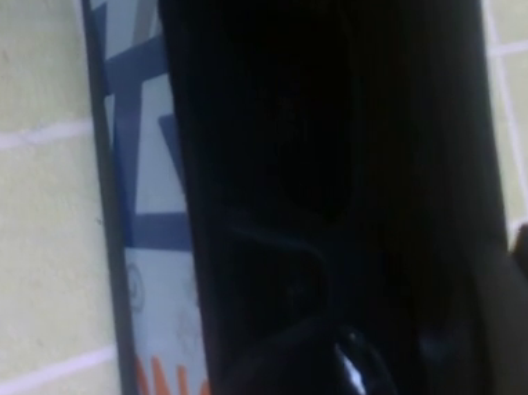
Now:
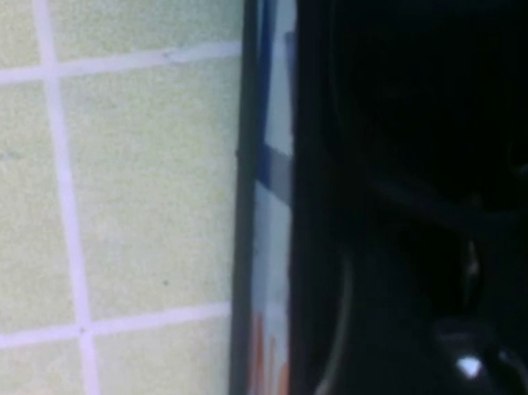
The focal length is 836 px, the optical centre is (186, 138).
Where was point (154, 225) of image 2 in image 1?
[24, 290]
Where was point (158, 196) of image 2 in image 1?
[26, 263]
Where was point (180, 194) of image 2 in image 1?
[45, 258]
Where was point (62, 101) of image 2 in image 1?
out of view
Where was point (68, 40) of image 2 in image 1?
out of view
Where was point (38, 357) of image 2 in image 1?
out of view
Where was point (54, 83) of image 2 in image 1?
out of view
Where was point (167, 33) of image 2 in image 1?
[23, 118]
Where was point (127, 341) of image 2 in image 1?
out of view
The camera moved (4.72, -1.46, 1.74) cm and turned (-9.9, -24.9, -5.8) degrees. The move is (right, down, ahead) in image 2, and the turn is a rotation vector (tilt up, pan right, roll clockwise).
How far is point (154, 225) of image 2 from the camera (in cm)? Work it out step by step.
Match in image 1: (24, 290)
Lens distortion: small
Corrected for the turn = (24, 290) rotated by (9.9, 24.9, 5.8) degrees = (386, 144)
Parallax in x = 386 - 154 = 232 px
Pixels from centre = 386 - 186 = 200 px
Depth = (focal length · move right - pixels from centre · move ahead) / parallax = (836 · 4.72 - 200 · 1.74) / 232 = (3945.92 - 348) / 232 = 3597.92 / 232 = 15.5 cm
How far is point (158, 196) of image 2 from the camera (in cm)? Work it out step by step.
Match in image 1: (26, 263)
Lens distortion: small
Corrected for the turn = (26, 263) rotated by (9.9, 24.9, 5.8) degrees = (391, 118)
Parallax in x = 391 - 158 = 233 px
Pixels from centre = 391 - 186 = 205 px
Depth = (focal length · move right - pixels from centre · move ahead) / parallax = (836 · 4.72 - 205 · 1.74) / 233 = (3945.92 - 356.7) / 233 = 3589.22 / 233 = 15.4 cm
